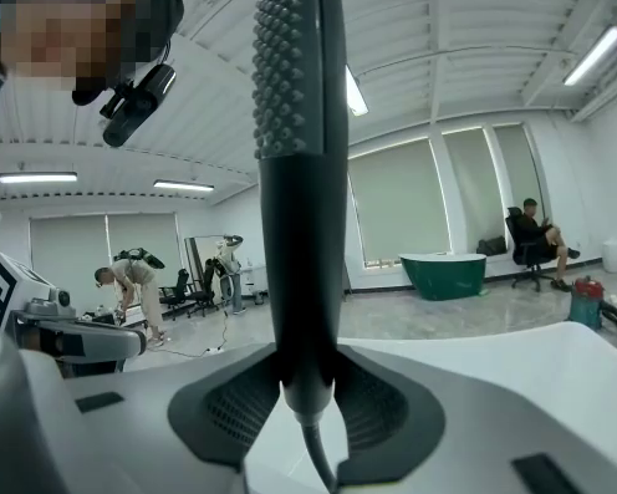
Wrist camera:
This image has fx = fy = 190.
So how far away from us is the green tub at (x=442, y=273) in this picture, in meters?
Approx. 2.358 m
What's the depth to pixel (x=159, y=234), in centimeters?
Approx. 422.2 cm
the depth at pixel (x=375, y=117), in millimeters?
Approx. 2806 mm
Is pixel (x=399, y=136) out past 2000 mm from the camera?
Yes
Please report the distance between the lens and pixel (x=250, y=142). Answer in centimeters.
Approx. 297.2 cm
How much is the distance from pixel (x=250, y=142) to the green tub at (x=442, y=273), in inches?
Approx. 146.1 in
